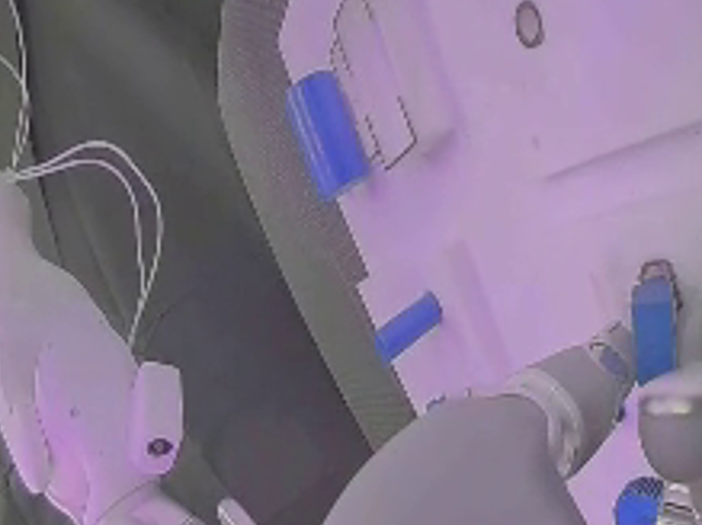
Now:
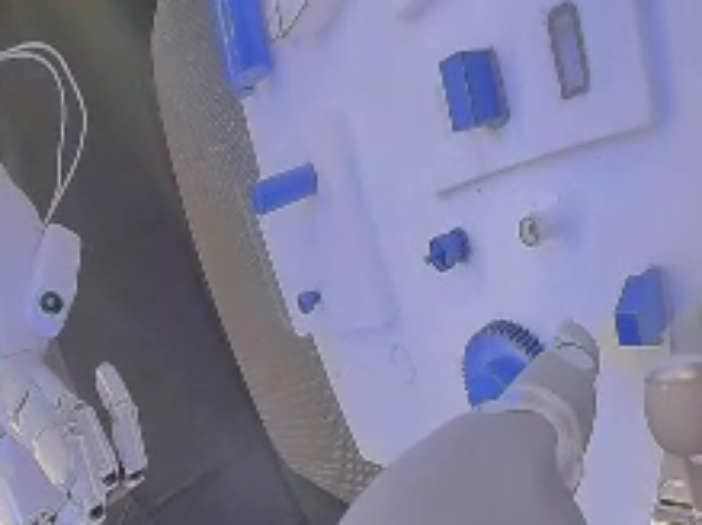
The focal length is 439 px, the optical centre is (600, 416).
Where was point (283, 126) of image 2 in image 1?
[391, 238]
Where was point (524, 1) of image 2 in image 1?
out of view
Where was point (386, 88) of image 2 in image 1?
[523, 245]
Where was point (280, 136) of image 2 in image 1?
[388, 245]
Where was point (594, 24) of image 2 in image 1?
out of view
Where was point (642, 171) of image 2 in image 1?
out of view
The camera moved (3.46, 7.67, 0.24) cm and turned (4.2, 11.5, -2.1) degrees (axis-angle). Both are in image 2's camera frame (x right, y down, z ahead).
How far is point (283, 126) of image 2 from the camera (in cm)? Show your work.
Match in image 1: (391, 238)
Lens distortion: too large to triangulate
Depth ~ 22.2 cm
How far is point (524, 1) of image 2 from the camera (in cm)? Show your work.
Match in image 1: out of view, so can't triangulate
Depth ~ 12.2 cm
